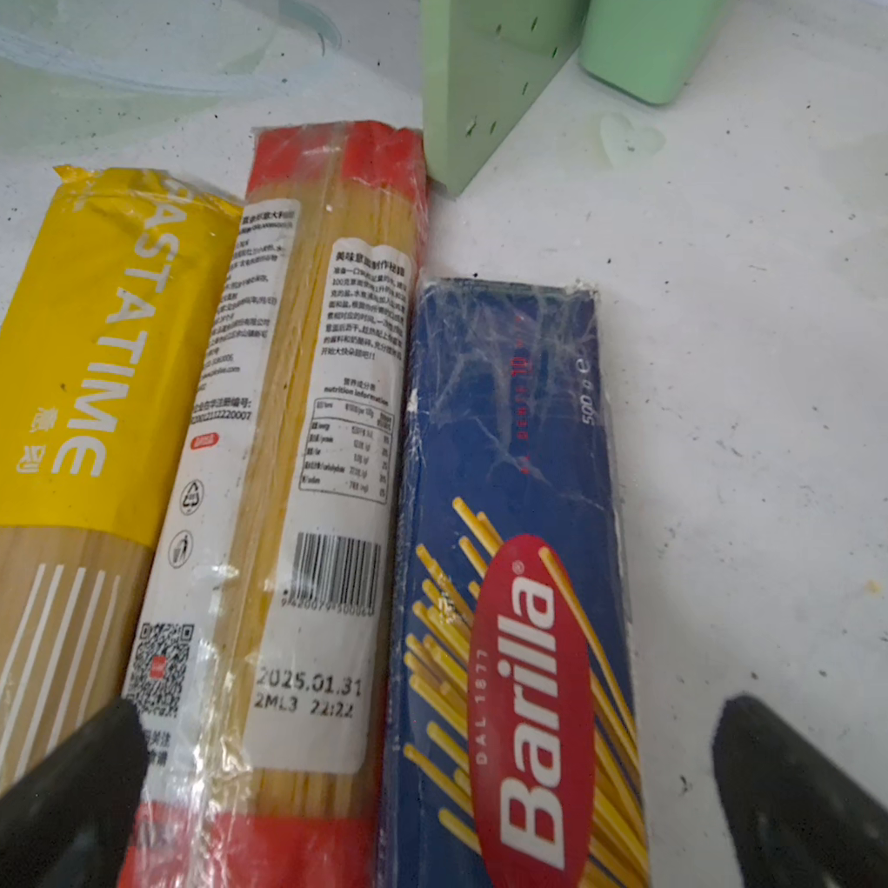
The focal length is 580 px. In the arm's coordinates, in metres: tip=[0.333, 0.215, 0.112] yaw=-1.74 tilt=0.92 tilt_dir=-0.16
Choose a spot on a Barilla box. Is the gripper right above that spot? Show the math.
Barilla box: pixel (512, 784)
Spot straight below the gripper: (426, 717)
Offset right in the picture ≈ 0.021 m
Offset up in the picture ≈ -0.015 m
Picture right, in the arm's axes = (cos(yaw), sin(yaw)) = (cos(-1.74), sin(-1.74)) = (-0.168, -0.986)
Picture up, in the arm's axes = (-sin(yaw), cos(yaw)) = (0.986, -0.168)
Move = offset right * picture right + offset up * picture up = 0.021 * (-0.168, -0.986) + (-0.015) * (0.986, -0.168) = (-0.018, -0.018) m
Goal = tip + move = (0.333, 0.215) + (-0.018, -0.018) = (0.315, 0.197) m
Length of the move = sqrt((-0.018)^2 + (-0.018)^2) = 0.025 m
Lined up (within 0.02 m)? 0.025 >= 0.02, so no
